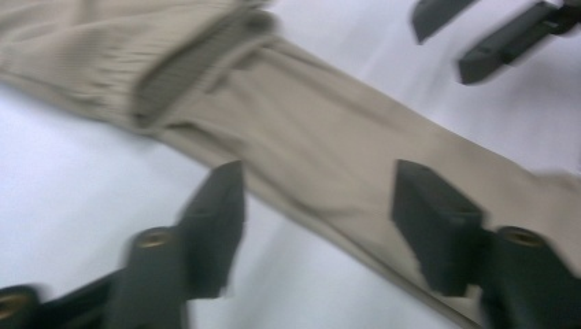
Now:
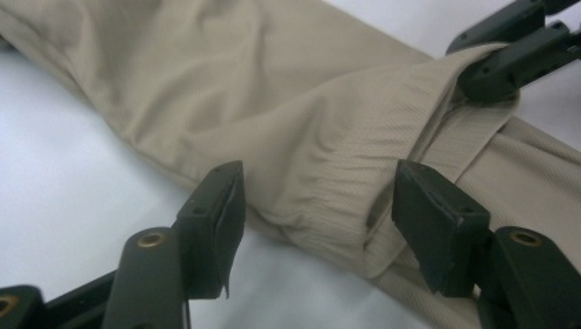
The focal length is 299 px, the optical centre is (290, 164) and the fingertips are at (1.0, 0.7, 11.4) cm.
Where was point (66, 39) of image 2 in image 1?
out of view
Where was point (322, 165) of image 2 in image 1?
[111, 60]
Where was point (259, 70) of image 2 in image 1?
[88, 8]
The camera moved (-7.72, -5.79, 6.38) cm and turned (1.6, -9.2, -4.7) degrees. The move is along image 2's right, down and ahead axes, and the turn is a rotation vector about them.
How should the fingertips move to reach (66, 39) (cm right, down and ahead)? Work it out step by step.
Match in image 1: out of view, so can't triangulate
Depth by eye ≈ 15.8 cm
Right of the camera ≈ -12.0 cm
Down from the camera ≈ -6.7 cm
Offset = (right, down, depth) - fingertips = (-12.0, -6.7, 15.8) - (1.0, 0.7, 11.4) = (-13.0, -7.4, 4.4) cm
If I closed now, would that point be between the fingertips? no
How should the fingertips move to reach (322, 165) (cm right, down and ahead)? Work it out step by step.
Match in image 1: (111, 60)
Lens distortion: small
Without the rotation = (111, 60) rotated by (-1.6, 9.2, 4.7) degrees = (180, 65)
Parallax in x = 180 - 322 = -142 px
Pixels from centre = 180 - 290 = -110 px
Depth = (focal length × move right - pixels from centre × move ahead) / parallax = (299 × (-7.72) - (-110) × 6.38) / (-142) = (-2308.28 - (-701.8)) / (-142) = -1606.48 / (-142) = 11.3 cm
Right of the camera = (x - centre x) × depth / focal length = (322 - 290) × 11.3 / 299 = 1.2 cm
Down from the camera = (y - centre y) × depth / focal length = (165 - 164) × 11.3 / 299 = 0.0 cm
Offset = (right, down, depth) - fingertips = (1.2, 0.0, 11.3) - (1.0, 0.7, 11.4) = (0.2, -0.7, -0.1) cm
If I closed now, would that point be between the fingertips? yes
